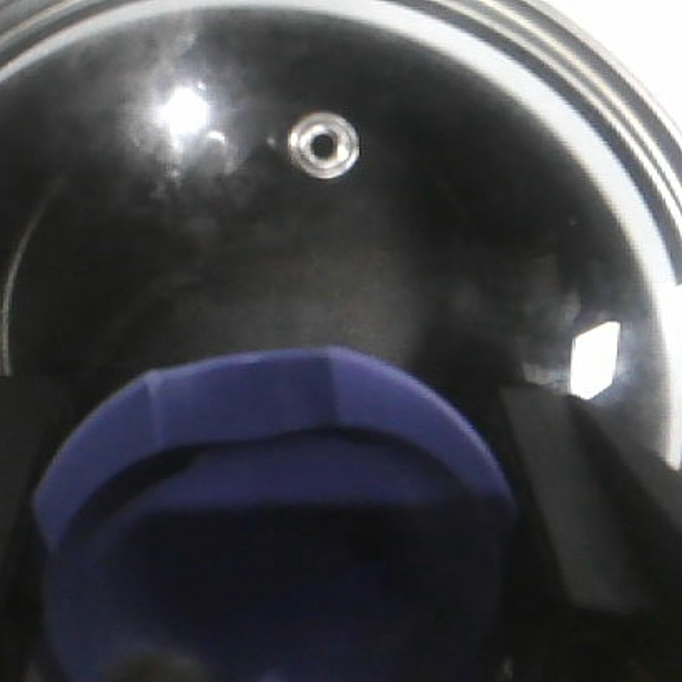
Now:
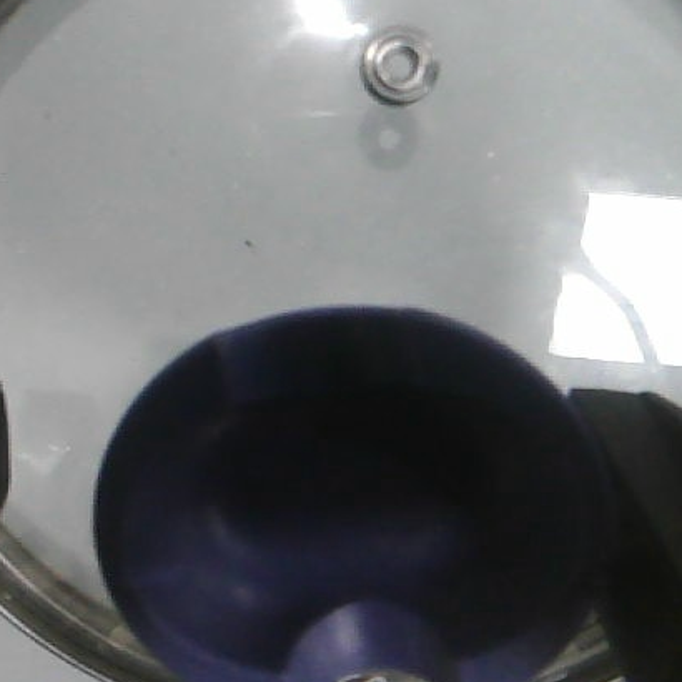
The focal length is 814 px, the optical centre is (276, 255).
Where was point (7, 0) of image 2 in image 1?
out of view
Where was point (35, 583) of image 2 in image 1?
out of view
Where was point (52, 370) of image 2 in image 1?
out of view
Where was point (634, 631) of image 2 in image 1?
on the gripper
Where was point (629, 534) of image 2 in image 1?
on the gripper
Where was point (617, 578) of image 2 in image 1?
on the gripper
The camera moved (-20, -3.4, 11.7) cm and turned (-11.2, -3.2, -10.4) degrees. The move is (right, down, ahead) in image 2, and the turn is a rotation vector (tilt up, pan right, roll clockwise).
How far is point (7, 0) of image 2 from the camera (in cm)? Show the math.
Same point in image 1: out of view, so can't triangulate
Depth: about 13.4 cm
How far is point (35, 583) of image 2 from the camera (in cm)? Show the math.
Same point in image 1: out of view, so can't triangulate
Depth: about 16.7 cm
